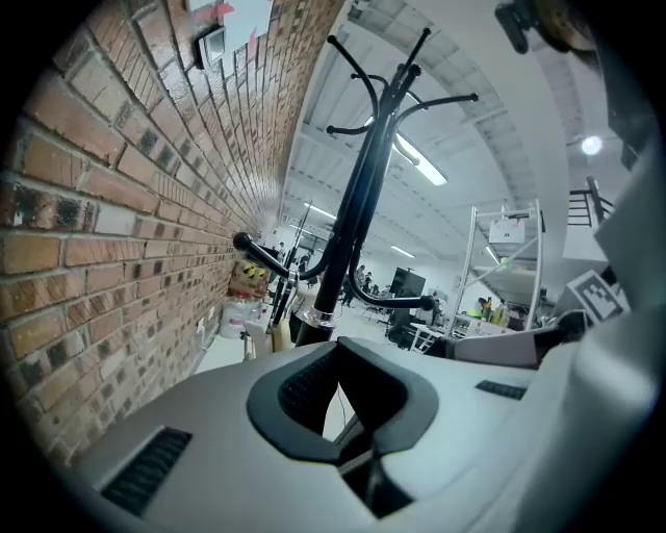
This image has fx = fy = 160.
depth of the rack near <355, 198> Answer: 8.7 in
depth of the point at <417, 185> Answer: 92.4 in
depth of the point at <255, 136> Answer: 26.1 in
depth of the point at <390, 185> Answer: 97.7 in
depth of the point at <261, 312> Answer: 69.4 in
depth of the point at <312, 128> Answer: 71.2 in
